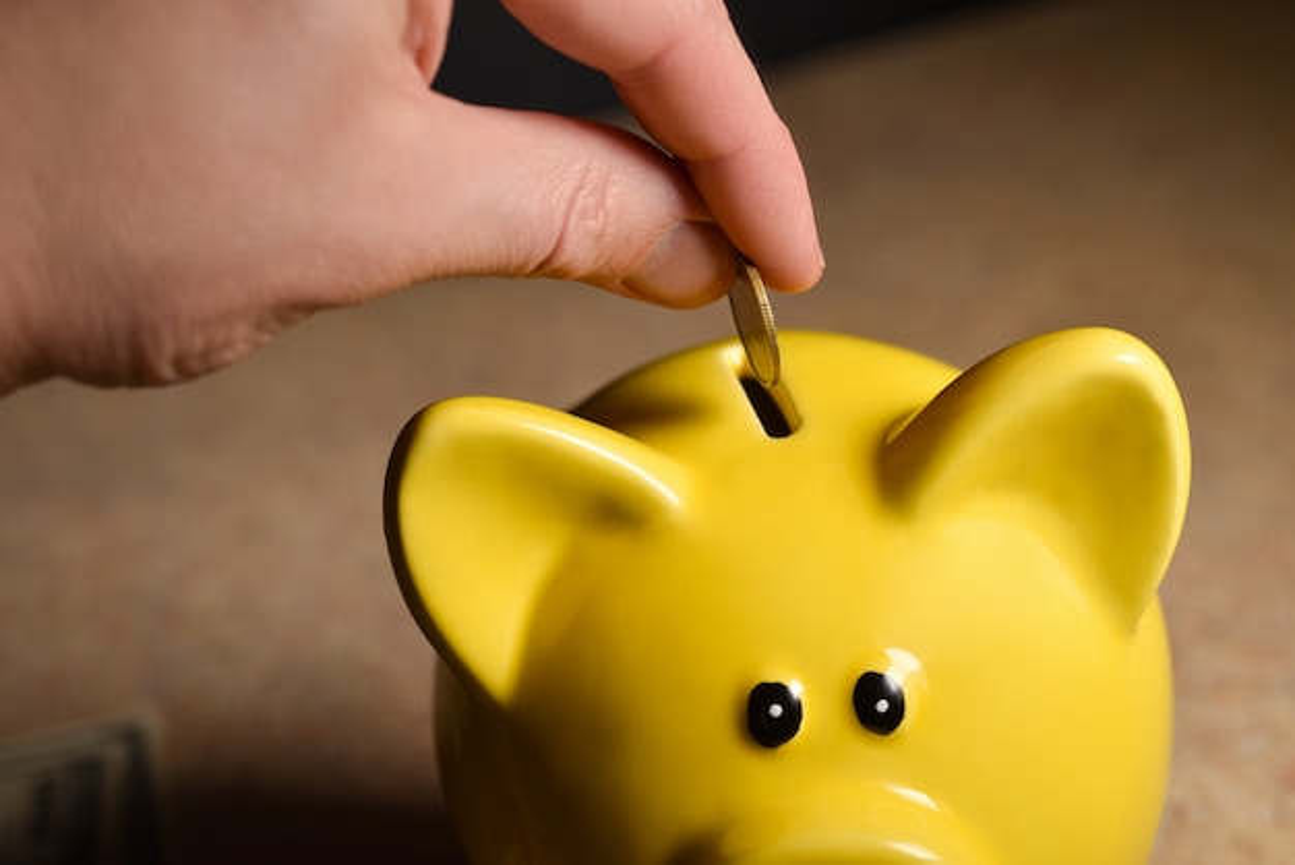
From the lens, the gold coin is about 366 mm away.
